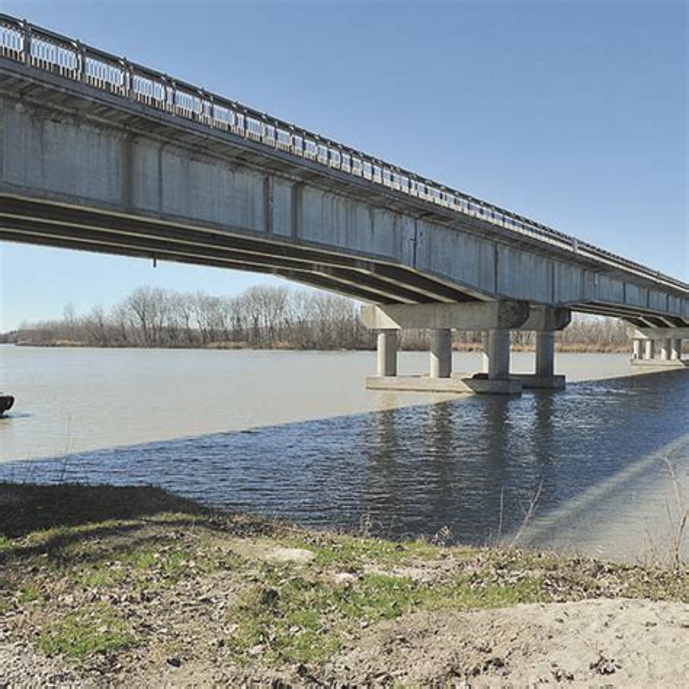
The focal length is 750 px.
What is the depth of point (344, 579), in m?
8.855
